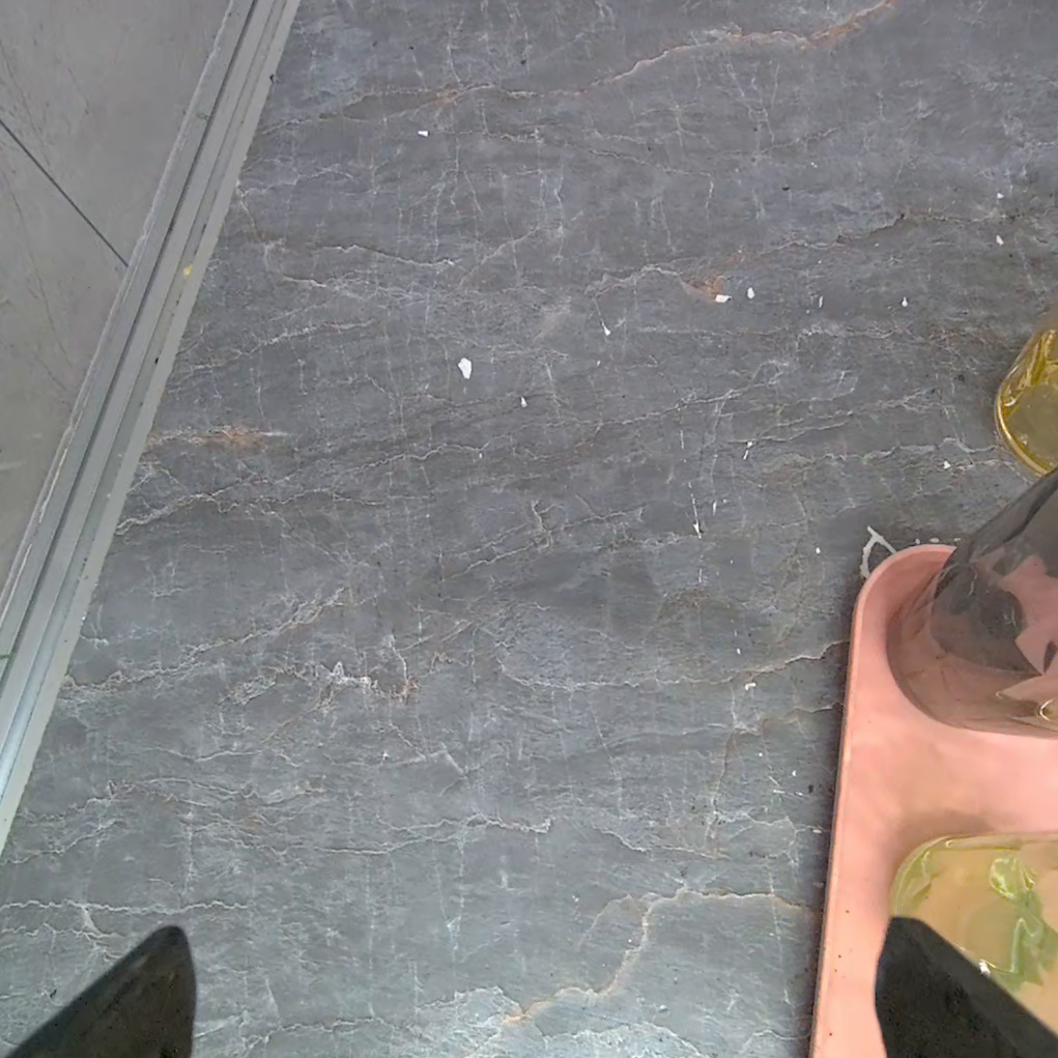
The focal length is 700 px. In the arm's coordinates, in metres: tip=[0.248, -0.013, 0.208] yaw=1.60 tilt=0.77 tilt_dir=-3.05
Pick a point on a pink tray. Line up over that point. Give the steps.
Pink tray: at (928, 781)
Where the gripper would land: (562, 864)
Offset right in the image ≈ 0.148 m
Offset up in the image ≈ 0.030 m
Image right, in the arm's axes = (cos(yaw), sin(yaw)) = (cos(1.60), sin(1.60)) = (-0.029, 1.000)
Image up, in the arm's axes = (-sin(yaw), cos(yaw)) = (-1.000, -0.029)
Move = offset right * image right + offset up * image up = 0.148 * (-0.029, 1.000) + 0.030 * (-1.000, -0.029) = (-0.034, 0.147) m
Target = tip + move = (0.248, -0.013) + (-0.034, 0.147) = (0.214, 0.134) m
Length of the move = sqrt((-0.034)^2 + 0.147^2) = 0.151 m
Lined up already (within 0.02 m)? 0.151 >= 0.02, so no
